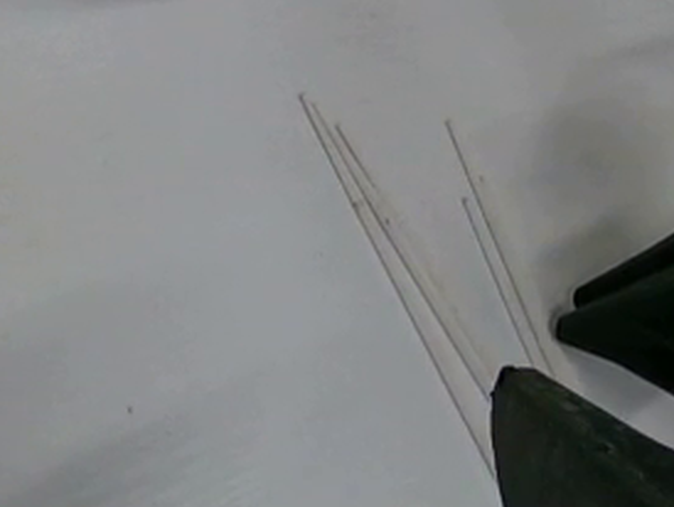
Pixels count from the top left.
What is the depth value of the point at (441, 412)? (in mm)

412 mm

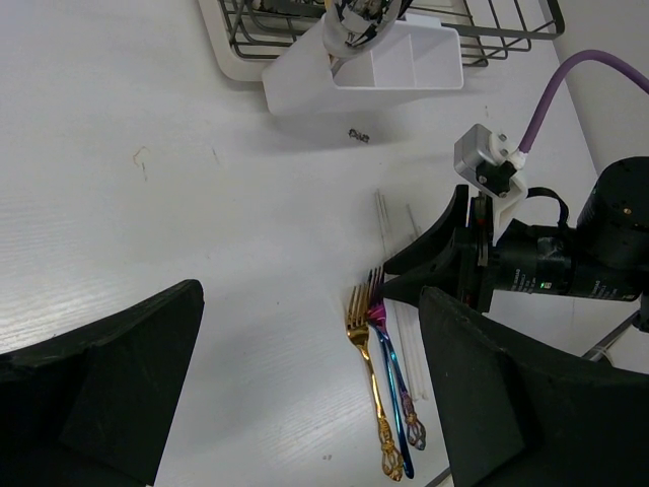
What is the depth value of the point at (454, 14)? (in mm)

542 mm

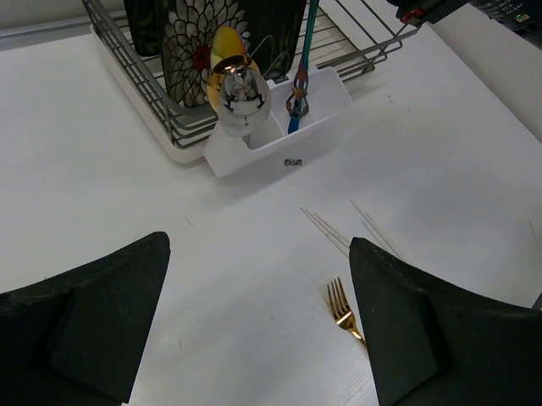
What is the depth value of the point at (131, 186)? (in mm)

392 mm

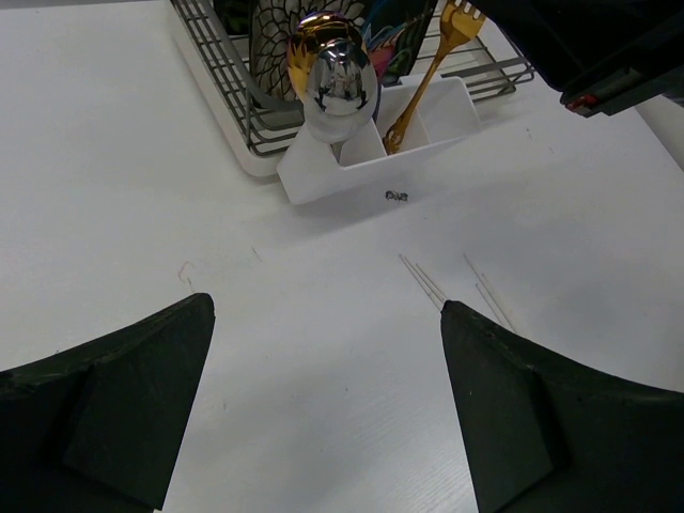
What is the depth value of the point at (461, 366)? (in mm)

125 mm

